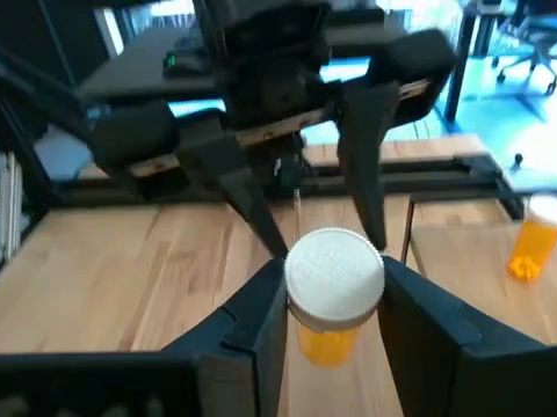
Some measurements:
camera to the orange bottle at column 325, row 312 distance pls 8.9 cm
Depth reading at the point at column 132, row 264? 52.3 cm
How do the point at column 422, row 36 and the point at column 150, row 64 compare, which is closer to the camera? the point at column 422, row 36
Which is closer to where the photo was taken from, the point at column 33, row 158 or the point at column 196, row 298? the point at column 196, row 298
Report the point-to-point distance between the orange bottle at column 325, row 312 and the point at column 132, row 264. 48.5 cm
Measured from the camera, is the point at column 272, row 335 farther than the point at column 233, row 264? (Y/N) N
